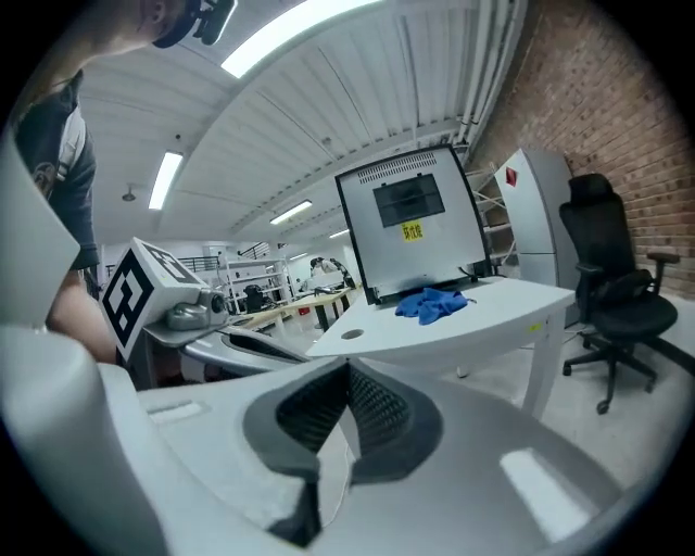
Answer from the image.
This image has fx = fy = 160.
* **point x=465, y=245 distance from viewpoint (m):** 0.44
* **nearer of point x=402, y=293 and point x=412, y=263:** point x=412, y=263
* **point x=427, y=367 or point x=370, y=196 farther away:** point x=370, y=196
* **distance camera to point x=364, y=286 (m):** 0.53
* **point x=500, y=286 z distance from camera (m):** 0.39
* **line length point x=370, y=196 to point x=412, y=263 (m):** 0.25
